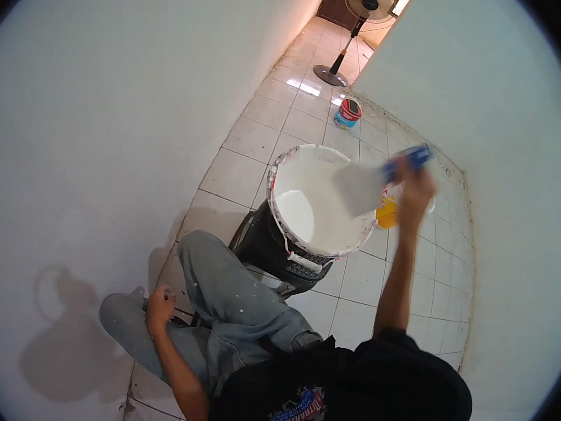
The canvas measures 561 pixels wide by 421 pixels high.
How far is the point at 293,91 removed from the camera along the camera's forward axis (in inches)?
64.14

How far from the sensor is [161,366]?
31.7cm

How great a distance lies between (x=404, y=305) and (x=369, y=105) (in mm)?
2159

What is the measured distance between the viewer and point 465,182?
190.6cm

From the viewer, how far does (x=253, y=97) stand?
1.472 meters

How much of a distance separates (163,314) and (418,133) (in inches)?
111.27

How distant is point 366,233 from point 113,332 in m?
0.656

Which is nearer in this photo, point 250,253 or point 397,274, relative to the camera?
point 397,274

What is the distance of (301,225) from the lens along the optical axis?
0.646 metres

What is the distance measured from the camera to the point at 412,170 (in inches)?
10.22

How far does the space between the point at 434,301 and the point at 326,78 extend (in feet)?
7.586

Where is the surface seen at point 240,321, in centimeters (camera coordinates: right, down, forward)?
(-8.8, 25.0, 43.2)

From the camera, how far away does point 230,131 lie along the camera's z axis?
129.8cm

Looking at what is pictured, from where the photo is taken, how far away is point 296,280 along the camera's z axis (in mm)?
624

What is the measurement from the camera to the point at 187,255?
491 mm

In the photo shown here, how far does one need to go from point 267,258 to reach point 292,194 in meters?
0.209

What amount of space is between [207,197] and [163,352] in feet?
2.852

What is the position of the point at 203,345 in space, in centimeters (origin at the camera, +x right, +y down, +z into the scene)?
(-17.8, 31.8, 40.9)

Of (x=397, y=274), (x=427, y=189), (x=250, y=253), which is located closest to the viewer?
(x=427, y=189)

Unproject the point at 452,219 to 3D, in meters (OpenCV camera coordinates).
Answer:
(1.739, 0.066, 1.656)

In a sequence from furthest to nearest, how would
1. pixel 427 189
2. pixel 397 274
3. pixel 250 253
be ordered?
pixel 250 253, pixel 397 274, pixel 427 189
